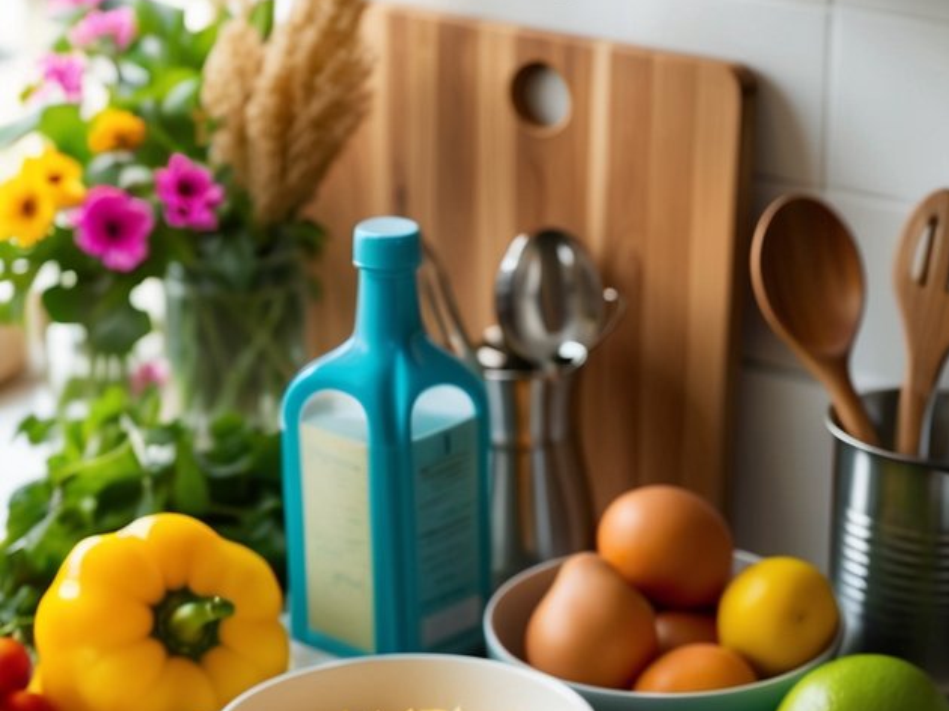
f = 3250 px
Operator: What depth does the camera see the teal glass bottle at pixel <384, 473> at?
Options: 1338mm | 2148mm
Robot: 1338mm
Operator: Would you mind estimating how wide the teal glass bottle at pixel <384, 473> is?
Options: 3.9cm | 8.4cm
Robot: 8.4cm
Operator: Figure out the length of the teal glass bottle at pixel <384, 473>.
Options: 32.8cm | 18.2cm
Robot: 18.2cm
